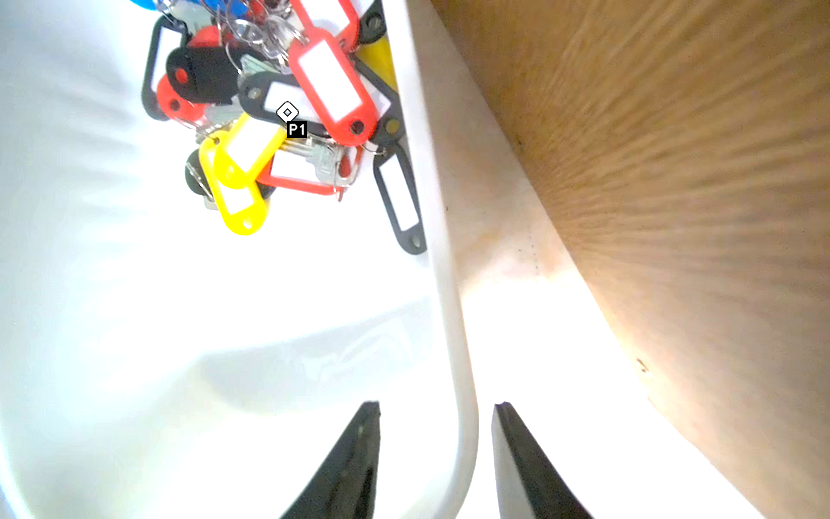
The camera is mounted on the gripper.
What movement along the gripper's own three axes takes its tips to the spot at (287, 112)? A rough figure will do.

6 cm to the left / 8 cm up / 7 cm forward

